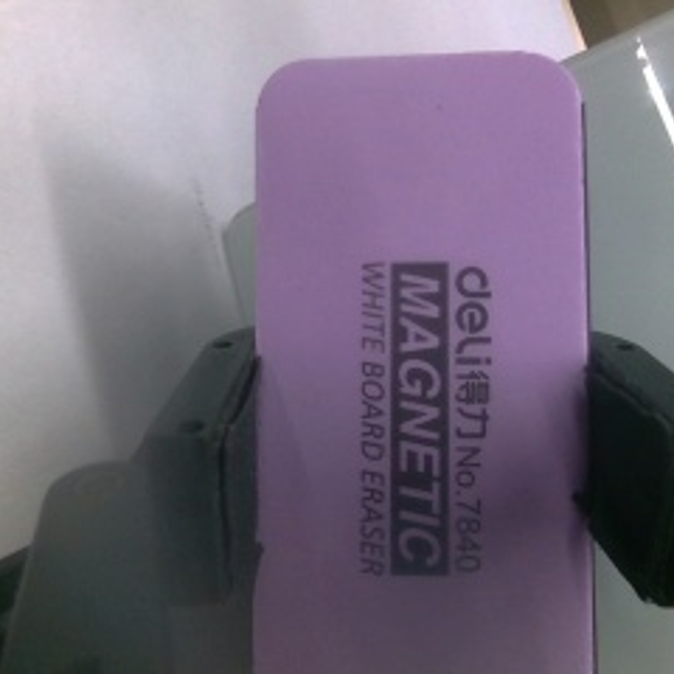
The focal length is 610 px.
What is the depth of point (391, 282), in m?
0.079
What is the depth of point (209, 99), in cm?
15.4
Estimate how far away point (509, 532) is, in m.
0.077
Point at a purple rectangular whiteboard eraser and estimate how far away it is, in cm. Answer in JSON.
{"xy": [425, 571], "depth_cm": 7.7}
